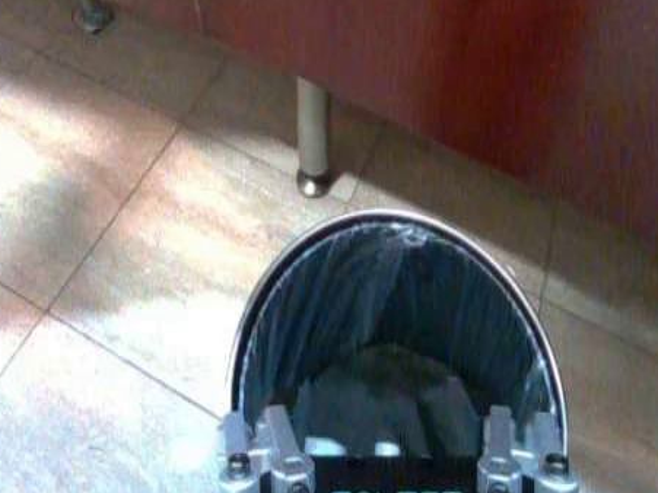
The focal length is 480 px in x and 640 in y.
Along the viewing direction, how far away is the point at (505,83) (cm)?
About 45.3 centimetres.
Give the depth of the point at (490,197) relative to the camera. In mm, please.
About 741 millimetres.
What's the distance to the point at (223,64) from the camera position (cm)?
About 85.8 centimetres.
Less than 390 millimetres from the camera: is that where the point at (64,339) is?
No.
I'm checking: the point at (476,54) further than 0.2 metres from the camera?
Yes.
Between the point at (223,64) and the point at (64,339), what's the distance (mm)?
About 432 millimetres.
